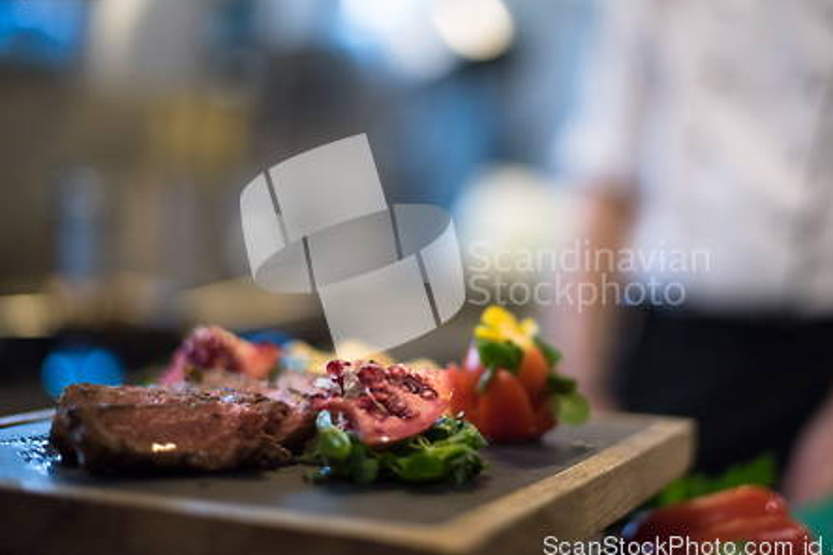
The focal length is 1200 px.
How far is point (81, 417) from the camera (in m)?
0.47
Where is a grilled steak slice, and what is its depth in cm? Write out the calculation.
Position in the image: (166, 428)
Opposite edges: (53, 424), (276, 430)
Size in pixels = √((276 - 53)² + (430 - 424)²) = 223 px
Real size ≈ 9.0 cm
Distance from the camera = focal length · real size / size in pixels = 1200 · 9.0 / 223 = 48.4 cm
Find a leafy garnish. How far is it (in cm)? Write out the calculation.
Position in the image: (398, 458)
Opposite edges: (297, 458), (484, 445)
Size in pixels = √((484 - 297)² + (458 - 445)²) = 187 px
Real size ≈ 7.5 cm
Distance from the camera = focal length · real size / size in pixels = 1200 · 7.5 / 187 = 48.1 cm
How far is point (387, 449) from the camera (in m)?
0.49
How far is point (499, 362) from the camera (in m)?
0.57
